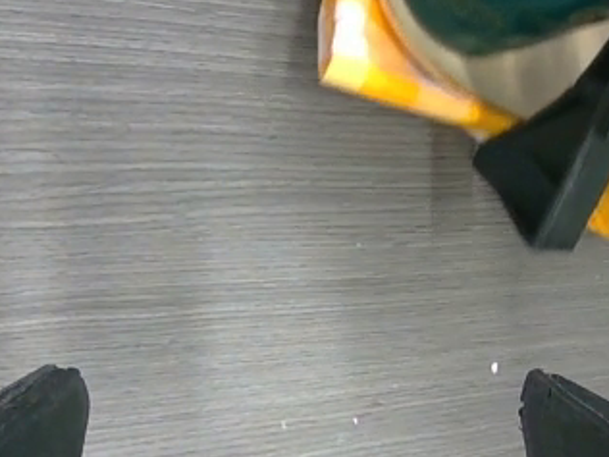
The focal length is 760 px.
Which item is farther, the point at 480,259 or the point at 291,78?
the point at 480,259

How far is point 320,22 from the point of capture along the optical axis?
0.327 metres

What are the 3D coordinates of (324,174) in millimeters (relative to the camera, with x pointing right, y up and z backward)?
(9, 23, -334)

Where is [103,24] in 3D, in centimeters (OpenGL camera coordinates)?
(-7.7, 7.8, -29.9)

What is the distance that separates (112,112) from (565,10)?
0.562 ft

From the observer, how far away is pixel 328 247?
0.332 metres

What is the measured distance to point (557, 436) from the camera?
125 millimetres

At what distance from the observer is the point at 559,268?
0.387 meters

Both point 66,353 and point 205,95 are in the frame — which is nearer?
point 66,353

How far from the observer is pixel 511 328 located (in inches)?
14.63

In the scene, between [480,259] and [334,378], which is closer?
[334,378]

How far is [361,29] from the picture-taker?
318 mm

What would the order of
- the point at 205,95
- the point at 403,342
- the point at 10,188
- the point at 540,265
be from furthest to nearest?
the point at 540,265 → the point at 403,342 → the point at 205,95 → the point at 10,188

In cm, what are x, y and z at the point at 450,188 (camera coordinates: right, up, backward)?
(6.9, 1.9, -36.2)

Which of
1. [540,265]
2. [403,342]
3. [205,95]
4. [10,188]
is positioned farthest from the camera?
[540,265]

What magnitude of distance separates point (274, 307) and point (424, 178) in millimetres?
96

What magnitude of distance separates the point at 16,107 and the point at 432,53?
16.7 cm

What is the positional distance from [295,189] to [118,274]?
84mm

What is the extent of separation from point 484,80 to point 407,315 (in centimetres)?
11.0

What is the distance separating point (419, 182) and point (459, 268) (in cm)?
4.6

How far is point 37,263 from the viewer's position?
0.282m

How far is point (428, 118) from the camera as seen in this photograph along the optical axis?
0.359m

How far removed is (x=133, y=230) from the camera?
297 mm
